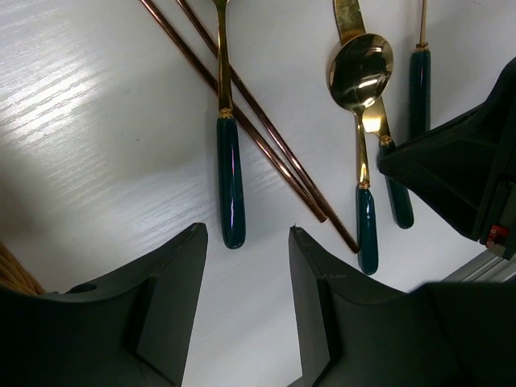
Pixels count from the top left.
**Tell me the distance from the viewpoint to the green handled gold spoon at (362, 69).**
18.3 cm

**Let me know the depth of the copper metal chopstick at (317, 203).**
22.6 cm

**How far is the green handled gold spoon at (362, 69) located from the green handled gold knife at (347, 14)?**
3.3 cm

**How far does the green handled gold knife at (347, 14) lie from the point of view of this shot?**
18.2 cm

